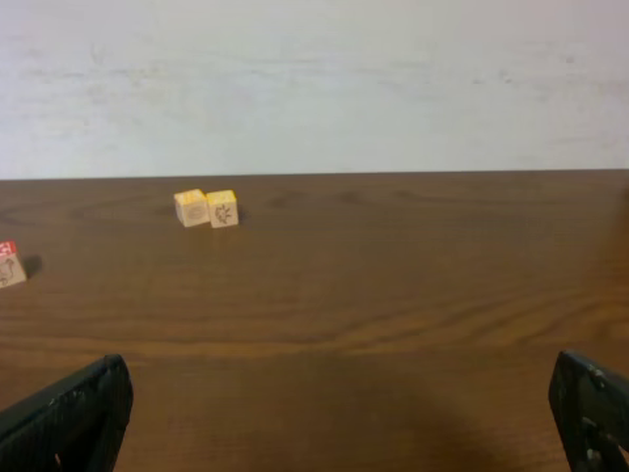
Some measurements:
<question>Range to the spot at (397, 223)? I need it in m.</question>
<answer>0.496m</answer>
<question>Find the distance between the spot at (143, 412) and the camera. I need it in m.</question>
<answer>0.281m</answer>
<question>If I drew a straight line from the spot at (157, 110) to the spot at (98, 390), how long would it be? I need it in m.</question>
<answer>0.526m</answer>
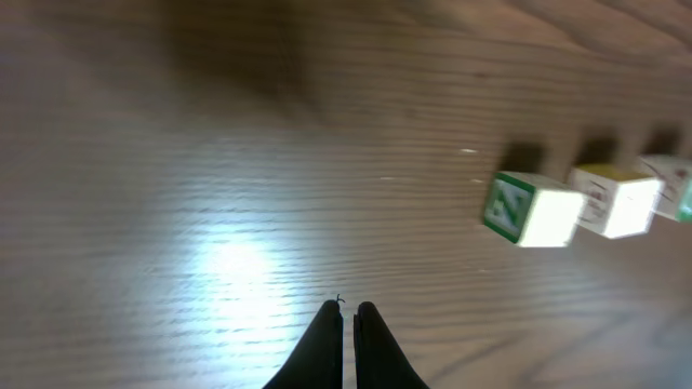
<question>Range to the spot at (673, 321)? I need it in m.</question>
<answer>0.299m</answer>
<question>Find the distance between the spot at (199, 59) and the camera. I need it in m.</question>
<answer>0.125m</answer>
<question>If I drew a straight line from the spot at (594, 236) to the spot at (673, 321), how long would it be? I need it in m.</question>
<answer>0.161m</answer>
